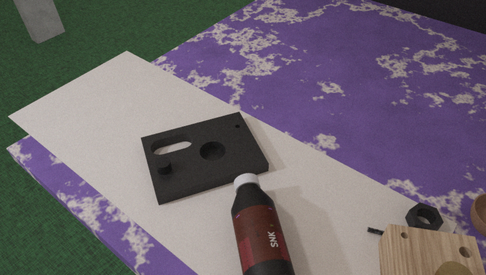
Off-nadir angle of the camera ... 44°
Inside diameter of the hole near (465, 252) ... 1.2 centimeters
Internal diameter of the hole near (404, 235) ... 0.7 centimeters
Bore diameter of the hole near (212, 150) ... 3.5 centimeters
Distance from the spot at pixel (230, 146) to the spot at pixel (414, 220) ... 23.9 centimeters
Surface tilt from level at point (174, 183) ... 0°
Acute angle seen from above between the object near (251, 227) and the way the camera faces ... 10°
